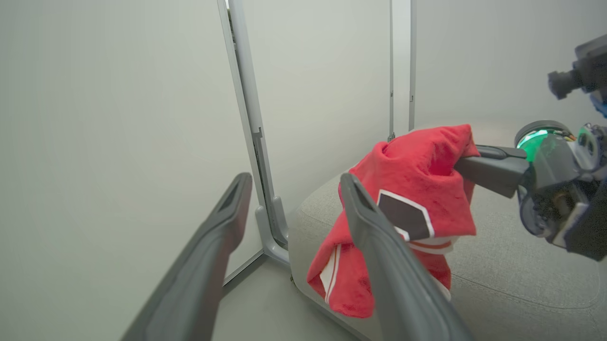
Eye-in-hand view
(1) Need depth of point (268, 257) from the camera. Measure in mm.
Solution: 910 mm.
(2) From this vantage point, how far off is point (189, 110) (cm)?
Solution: 58.6 cm.
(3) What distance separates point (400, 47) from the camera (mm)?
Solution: 1321 mm.
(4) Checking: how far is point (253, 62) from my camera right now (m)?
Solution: 0.707 m.
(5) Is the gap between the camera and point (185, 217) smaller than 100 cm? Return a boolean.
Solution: True
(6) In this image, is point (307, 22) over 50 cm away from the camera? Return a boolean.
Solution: True
